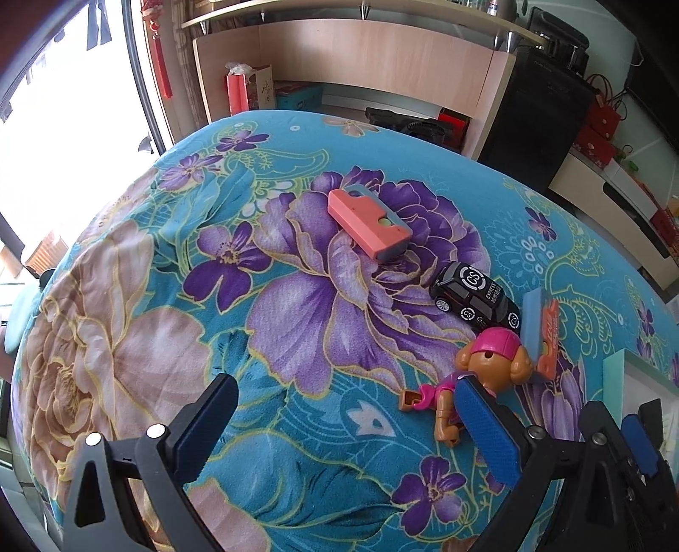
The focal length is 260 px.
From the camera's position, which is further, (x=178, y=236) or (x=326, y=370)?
(x=178, y=236)

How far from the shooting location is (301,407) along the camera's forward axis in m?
0.13

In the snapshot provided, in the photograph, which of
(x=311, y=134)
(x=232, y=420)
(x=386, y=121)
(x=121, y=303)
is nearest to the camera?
(x=232, y=420)

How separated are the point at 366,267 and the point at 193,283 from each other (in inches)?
4.94

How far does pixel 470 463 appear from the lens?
12.0 cm

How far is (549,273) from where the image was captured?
19.1 cm

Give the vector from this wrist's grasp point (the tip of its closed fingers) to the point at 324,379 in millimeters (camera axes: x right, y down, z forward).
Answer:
(-11, 10, 12)

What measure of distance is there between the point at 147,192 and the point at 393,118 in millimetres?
1070

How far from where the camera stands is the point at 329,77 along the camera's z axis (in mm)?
984

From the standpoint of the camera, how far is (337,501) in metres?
0.11

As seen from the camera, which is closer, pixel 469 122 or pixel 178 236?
pixel 178 236

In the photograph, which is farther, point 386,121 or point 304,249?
point 386,121

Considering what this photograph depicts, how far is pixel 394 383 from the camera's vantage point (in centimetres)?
14.5

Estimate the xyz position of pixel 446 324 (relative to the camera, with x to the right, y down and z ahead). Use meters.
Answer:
(0.069, 0.017, 0.166)

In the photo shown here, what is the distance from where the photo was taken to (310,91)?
111.7cm

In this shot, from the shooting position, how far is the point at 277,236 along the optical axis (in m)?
0.19

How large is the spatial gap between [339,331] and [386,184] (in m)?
0.15

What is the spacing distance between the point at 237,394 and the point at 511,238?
9.87 inches

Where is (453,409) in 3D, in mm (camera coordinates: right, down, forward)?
(56, 56, 117)

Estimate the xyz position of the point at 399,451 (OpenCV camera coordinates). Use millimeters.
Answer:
(30, 84, 124)

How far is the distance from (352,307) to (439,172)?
0.628 ft

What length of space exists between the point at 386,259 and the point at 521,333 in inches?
4.43

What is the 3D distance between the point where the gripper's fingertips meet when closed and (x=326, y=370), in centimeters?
1.9

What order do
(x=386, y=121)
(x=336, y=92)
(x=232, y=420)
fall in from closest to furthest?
1. (x=232, y=420)
2. (x=386, y=121)
3. (x=336, y=92)

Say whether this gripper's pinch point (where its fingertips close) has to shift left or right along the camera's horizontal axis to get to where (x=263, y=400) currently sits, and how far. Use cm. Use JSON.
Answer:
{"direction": "left", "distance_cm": 4.5}

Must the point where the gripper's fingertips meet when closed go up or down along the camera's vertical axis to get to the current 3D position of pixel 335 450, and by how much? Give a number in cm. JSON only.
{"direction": "down", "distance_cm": 4.6}

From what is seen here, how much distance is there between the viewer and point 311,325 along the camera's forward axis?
0.523ft
